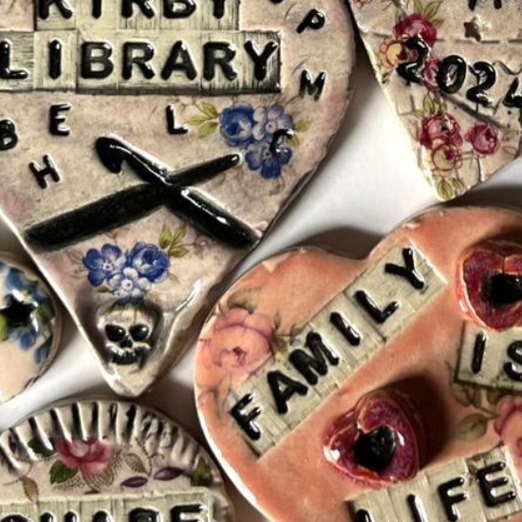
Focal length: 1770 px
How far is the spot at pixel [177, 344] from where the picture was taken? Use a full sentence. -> The spot at pixel [177, 344] lies at roughly 0.353 meters from the camera.
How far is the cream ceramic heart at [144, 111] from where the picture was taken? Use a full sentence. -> The cream ceramic heart at [144, 111] lies at roughly 0.350 meters from the camera.
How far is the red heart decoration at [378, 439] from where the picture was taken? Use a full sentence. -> The red heart decoration at [378, 439] lies at roughly 0.343 meters from the camera.
